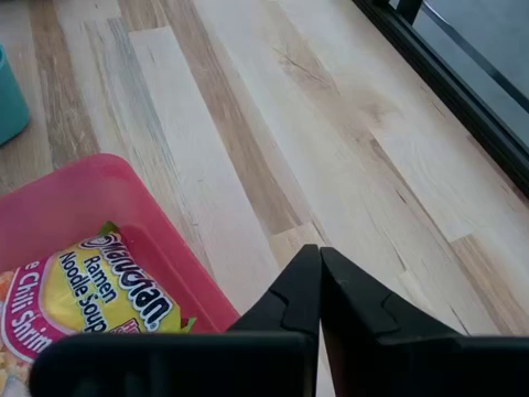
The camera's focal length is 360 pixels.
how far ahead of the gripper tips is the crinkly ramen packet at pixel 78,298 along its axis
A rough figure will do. 0.05 meters or so.
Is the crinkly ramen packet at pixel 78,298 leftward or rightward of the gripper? Left, no doubt.
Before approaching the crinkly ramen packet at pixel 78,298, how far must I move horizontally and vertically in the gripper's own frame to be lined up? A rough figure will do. It's 0.11 meters left and 0.05 meters down.
